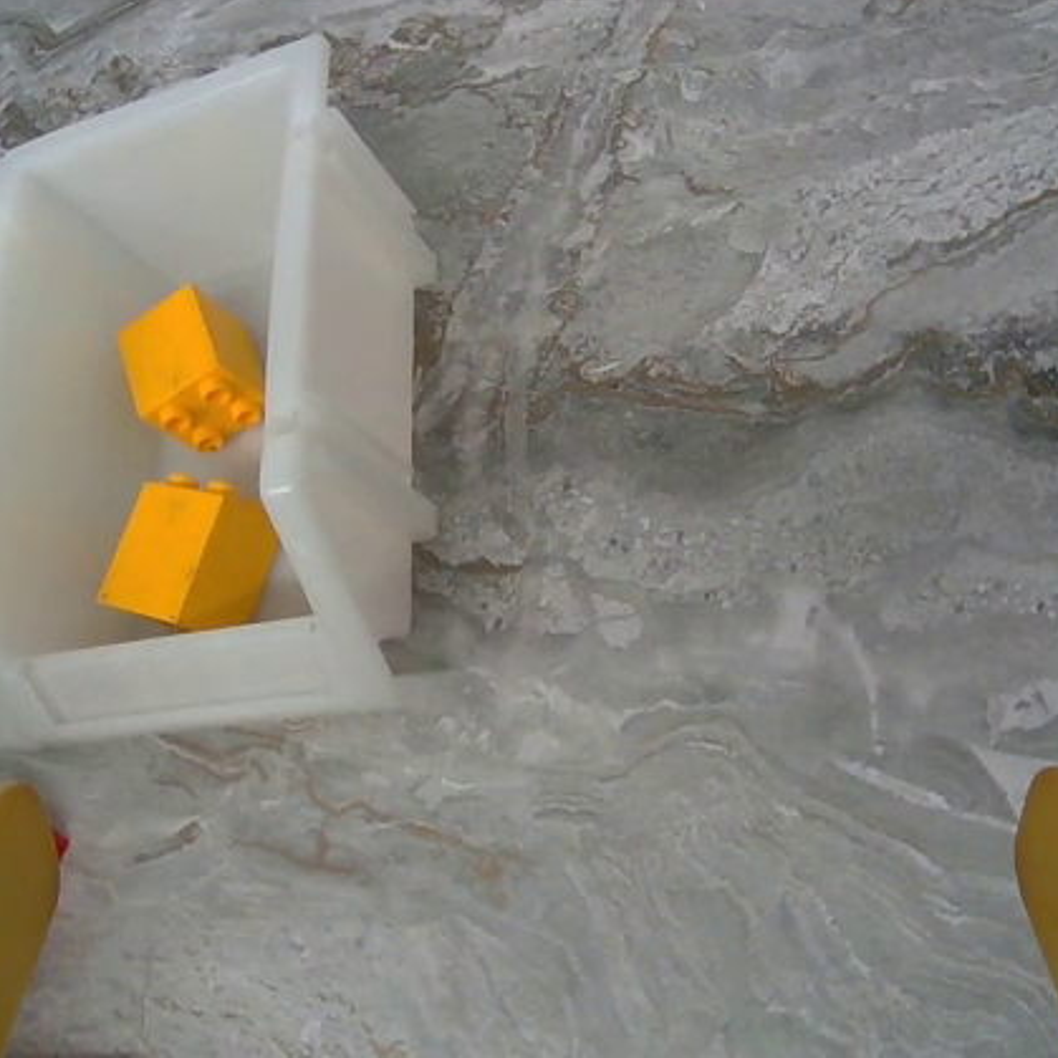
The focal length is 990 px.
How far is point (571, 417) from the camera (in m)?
0.290
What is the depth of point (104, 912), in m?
0.287
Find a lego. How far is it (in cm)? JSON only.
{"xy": [195, 369], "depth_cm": 30.8}
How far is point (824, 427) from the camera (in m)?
0.259
